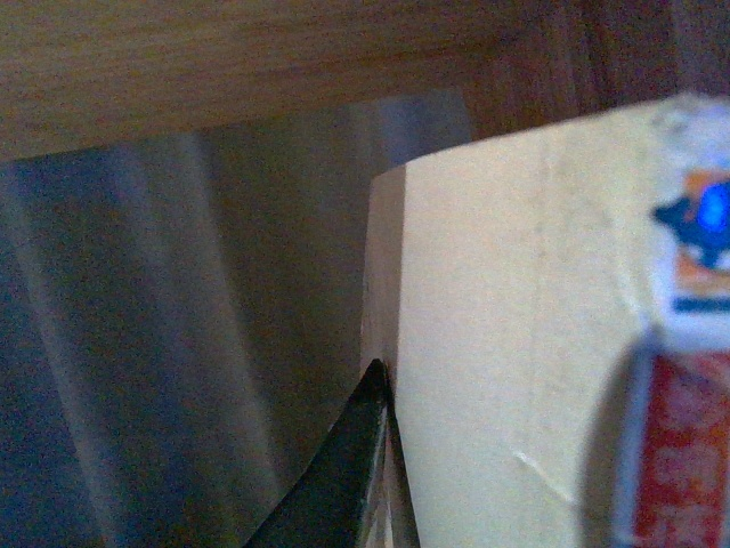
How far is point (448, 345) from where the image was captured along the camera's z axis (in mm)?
69

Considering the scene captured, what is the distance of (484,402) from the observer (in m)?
0.063

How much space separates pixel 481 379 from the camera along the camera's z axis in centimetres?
6.3

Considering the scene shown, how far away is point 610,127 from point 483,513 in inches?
2.14

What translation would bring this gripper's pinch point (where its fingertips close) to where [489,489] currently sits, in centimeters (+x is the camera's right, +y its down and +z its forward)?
(0.9, 0.8, -3.8)

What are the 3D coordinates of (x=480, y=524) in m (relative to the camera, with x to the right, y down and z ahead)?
(0.017, 0.035, 0.064)

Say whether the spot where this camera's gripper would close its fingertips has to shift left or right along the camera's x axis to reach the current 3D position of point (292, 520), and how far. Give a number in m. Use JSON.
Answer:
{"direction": "left", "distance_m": 0.018}

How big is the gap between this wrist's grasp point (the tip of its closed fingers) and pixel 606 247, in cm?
5.9

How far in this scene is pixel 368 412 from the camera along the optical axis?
7.6 cm

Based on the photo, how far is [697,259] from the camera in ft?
0.159

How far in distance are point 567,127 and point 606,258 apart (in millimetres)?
17

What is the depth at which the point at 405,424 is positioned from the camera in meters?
0.081

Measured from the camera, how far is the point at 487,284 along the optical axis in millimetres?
63

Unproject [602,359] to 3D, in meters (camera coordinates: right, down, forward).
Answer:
(0.027, 0.009, 0.051)

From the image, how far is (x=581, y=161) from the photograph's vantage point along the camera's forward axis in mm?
54

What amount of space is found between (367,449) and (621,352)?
3.9 cm

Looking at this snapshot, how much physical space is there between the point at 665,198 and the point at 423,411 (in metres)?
0.047

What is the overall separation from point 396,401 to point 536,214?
0.044 m

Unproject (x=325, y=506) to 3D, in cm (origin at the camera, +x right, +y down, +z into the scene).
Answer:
(-0.5, 3.1, 6.1)

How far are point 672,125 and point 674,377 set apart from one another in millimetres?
27

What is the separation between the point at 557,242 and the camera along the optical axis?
56 mm
